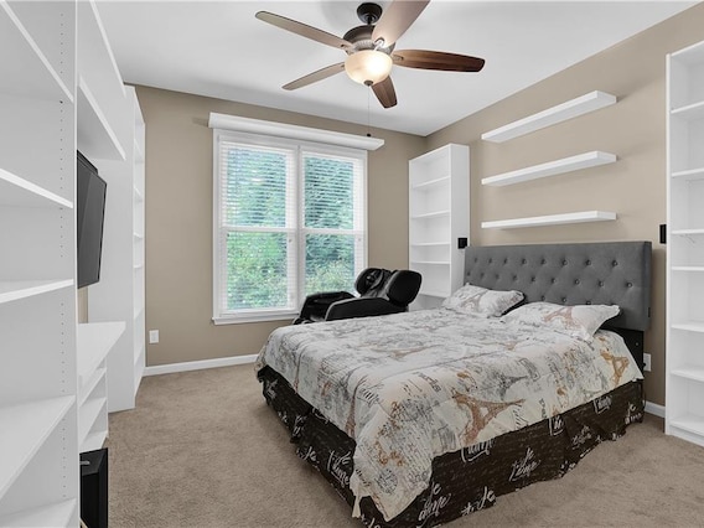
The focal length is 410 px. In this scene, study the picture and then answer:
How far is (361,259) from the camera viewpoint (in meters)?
4.83

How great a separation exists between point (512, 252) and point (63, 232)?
3366 mm

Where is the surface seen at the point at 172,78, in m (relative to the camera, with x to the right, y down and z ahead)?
(-1.57, -1.63, 3.59)

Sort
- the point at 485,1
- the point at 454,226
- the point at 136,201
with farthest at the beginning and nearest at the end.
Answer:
the point at 454,226
the point at 136,201
the point at 485,1

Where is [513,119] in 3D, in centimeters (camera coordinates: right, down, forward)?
(155, -139, 389)

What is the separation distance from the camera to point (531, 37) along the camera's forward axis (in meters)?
2.90

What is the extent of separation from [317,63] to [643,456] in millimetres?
3429

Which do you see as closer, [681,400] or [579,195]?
[681,400]

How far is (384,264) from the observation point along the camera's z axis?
16.4 feet

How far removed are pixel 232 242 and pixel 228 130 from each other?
112 centimetres

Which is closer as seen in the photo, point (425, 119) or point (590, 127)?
point (590, 127)

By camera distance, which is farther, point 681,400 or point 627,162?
point 627,162

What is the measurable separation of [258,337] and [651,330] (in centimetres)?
343

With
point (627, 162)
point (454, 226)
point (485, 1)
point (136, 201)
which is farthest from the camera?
point (454, 226)

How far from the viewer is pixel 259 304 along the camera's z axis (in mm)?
4302

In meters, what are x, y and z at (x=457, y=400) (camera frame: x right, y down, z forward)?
(0.45, 0.58, 1.71)

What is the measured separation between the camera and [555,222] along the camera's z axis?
333 centimetres

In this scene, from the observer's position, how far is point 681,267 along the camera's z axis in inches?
94.6

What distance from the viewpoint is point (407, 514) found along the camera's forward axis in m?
1.52

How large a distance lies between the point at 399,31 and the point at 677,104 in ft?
5.79

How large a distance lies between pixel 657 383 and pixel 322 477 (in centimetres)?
240

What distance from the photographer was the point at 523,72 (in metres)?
3.43

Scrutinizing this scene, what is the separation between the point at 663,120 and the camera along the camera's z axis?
2.74m
